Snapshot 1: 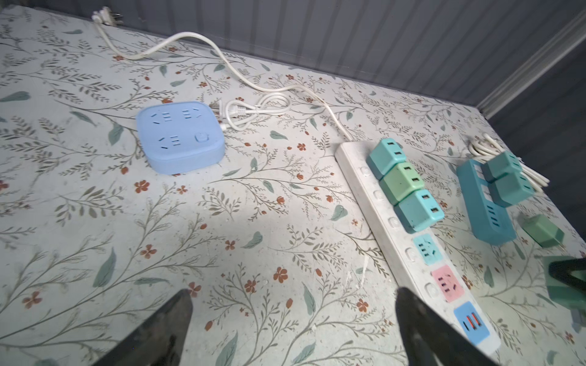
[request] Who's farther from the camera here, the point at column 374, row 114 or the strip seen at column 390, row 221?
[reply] The point at column 374, row 114
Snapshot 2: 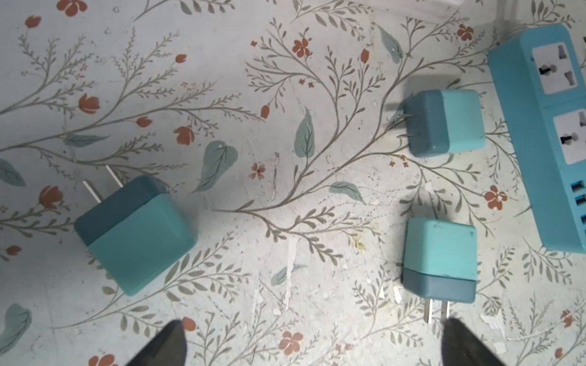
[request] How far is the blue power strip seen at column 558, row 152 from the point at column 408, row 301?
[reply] 15 centimetres
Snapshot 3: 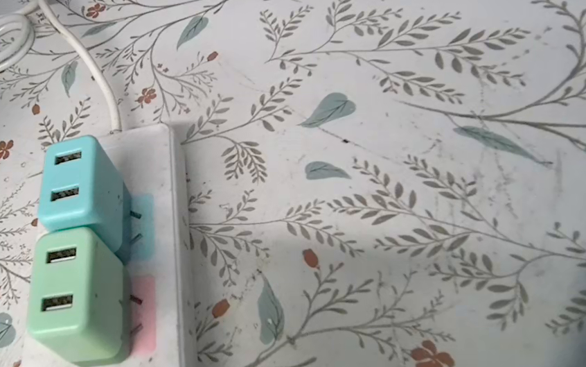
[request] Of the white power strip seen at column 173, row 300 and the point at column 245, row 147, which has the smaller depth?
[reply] The white power strip seen at column 173, row 300
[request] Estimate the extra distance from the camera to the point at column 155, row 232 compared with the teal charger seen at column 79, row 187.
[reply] 4 centimetres
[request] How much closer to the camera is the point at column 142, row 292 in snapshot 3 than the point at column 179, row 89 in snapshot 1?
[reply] 16 centimetres
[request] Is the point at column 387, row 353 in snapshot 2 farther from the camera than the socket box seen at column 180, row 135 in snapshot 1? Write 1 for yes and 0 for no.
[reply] 0
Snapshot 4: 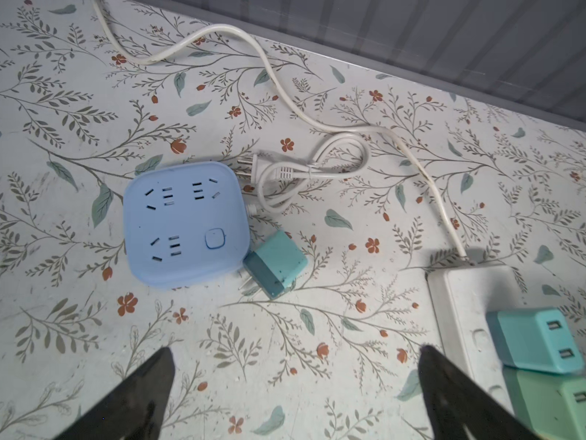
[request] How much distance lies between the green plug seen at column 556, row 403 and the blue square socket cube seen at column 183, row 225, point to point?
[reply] 31 centimetres
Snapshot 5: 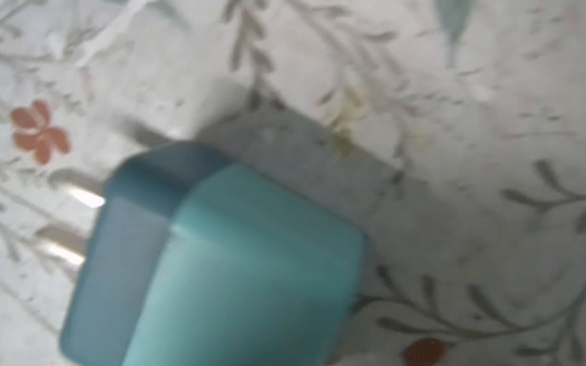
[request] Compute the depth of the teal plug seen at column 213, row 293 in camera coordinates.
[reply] 7 centimetres
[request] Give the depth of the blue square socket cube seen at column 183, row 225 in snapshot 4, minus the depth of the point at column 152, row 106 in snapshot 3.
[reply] -9 centimetres
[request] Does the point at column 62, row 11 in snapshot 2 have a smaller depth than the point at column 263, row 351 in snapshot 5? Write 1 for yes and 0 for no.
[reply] 0
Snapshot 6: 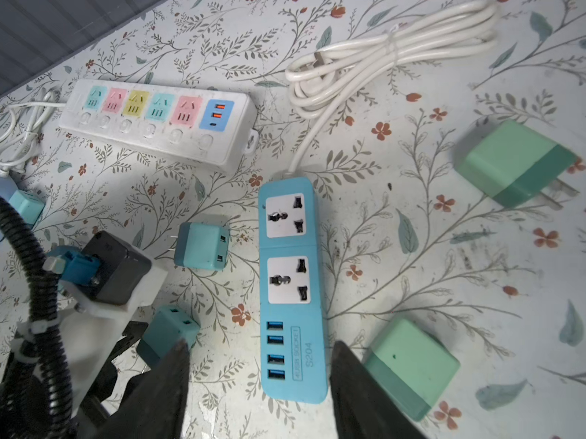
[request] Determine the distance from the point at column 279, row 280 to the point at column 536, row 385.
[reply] 17 centimetres
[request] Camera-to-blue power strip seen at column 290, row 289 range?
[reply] 20 centimetres
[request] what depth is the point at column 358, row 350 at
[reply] 21 centimetres
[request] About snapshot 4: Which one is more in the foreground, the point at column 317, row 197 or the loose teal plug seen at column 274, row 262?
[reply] The loose teal plug seen at column 274, row 262
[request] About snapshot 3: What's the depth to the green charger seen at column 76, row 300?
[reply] 15 centimetres
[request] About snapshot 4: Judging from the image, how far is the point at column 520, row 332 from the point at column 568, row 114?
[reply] 42 centimetres
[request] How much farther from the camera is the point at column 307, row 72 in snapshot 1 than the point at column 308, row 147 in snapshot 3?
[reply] 22 centimetres
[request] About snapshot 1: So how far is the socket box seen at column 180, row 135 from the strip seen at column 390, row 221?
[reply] 30 centimetres
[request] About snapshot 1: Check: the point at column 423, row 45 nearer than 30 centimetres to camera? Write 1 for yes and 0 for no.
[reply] 0
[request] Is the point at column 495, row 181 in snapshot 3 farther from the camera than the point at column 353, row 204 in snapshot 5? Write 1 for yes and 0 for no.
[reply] 1
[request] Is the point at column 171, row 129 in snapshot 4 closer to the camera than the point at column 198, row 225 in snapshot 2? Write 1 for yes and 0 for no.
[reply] 0
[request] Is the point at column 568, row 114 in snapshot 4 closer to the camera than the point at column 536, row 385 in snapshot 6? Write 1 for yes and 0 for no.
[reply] 0
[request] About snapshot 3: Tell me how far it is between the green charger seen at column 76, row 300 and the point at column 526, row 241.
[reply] 20 centimetres
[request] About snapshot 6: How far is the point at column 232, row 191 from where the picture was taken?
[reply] 26 centimetres
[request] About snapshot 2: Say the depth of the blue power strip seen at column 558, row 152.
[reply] 21 centimetres
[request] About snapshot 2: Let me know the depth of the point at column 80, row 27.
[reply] 19 centimetres
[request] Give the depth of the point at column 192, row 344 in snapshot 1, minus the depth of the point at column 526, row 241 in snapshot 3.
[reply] -5 centimetres
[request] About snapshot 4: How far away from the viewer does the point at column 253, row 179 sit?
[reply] 25 centimetres
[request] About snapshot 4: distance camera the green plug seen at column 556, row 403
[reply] 17 centimetres
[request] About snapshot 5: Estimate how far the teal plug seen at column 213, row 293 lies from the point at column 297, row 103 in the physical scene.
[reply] 4 centimetres
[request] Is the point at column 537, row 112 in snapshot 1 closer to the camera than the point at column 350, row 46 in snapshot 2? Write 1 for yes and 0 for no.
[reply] 0
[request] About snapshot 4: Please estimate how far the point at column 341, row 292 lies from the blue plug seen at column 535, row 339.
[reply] 15 centimetres
